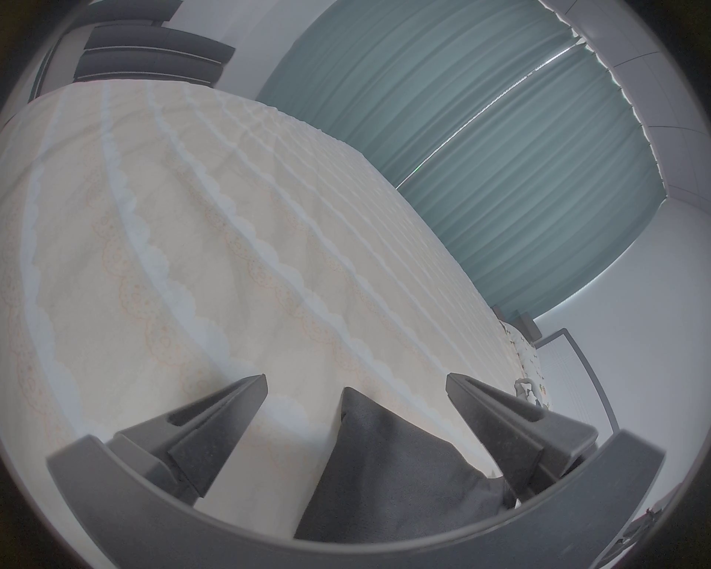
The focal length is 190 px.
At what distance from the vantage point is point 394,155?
124.2cm

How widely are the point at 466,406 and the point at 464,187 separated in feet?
5.051

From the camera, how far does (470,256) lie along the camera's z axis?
4.584 ft

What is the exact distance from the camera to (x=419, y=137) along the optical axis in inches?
44.10

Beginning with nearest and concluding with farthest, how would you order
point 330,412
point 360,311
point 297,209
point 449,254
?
point 330,412, point 360,311, point 297,209, point 449,254

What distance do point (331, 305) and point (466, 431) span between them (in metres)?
0.241

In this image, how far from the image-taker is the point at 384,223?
1.371 ft

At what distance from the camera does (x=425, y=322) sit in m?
0.274

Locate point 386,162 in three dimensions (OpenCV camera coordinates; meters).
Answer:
(0.240, -0.915, 1.285)

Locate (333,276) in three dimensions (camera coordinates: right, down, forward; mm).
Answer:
(-20, -8, 186)

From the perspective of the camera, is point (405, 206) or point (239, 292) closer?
point (239, 292)

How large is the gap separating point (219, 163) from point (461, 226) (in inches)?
60.62

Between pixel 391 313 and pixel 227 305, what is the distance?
0.557 ft

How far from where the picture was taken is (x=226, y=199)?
141mm

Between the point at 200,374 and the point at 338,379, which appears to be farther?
the point at 338,379

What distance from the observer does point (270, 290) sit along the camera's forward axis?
0.128 m

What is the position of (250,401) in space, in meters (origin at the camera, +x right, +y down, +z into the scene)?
(-0.047, 0.052, 0.072)

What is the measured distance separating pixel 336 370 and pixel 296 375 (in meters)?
0.031

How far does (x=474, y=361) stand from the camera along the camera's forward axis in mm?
349

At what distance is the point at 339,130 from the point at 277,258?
1.641 m

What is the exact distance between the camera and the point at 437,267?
0.566 meters

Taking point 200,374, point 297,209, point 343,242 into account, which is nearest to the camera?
point 200,374

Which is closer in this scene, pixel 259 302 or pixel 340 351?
pixel 259 302
